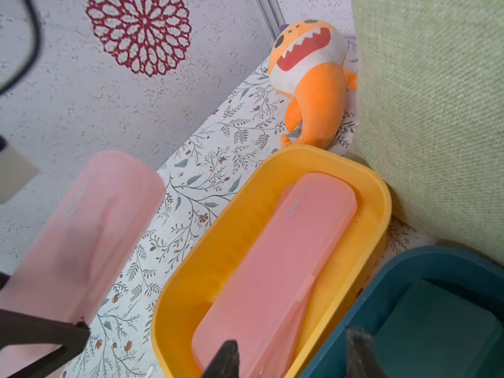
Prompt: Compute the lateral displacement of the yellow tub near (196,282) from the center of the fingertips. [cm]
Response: left 10.8

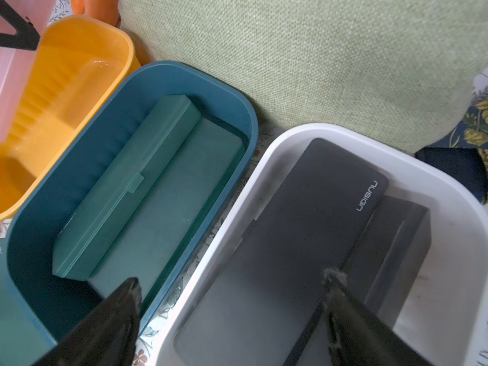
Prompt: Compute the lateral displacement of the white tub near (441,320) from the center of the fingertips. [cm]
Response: right 14.8

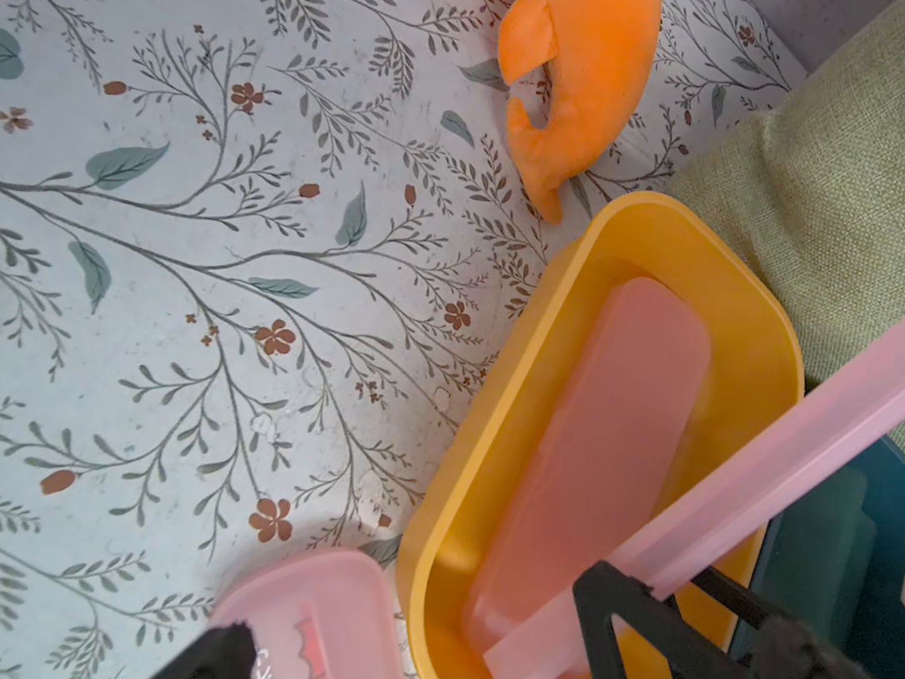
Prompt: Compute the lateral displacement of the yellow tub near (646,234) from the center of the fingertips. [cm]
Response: right 6.7

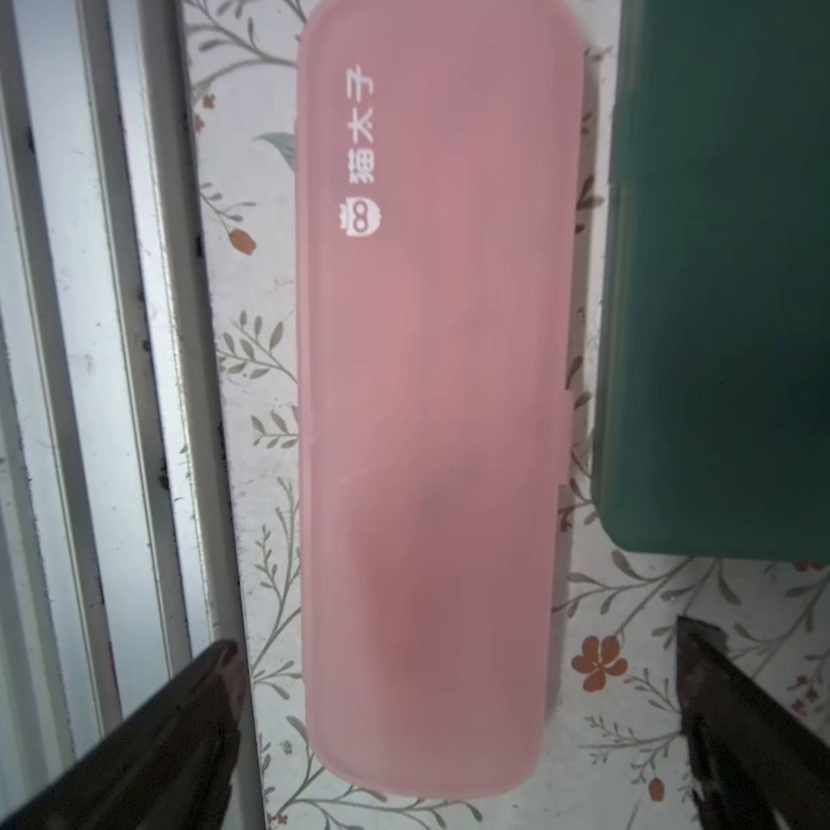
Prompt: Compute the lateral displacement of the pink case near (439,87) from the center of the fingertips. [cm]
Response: left 0.6

